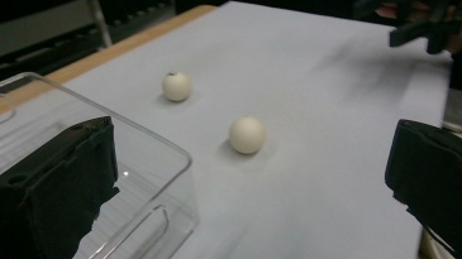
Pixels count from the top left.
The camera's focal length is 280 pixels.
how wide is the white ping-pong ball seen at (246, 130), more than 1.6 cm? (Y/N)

Y.

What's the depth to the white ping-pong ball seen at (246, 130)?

28.5 cm.

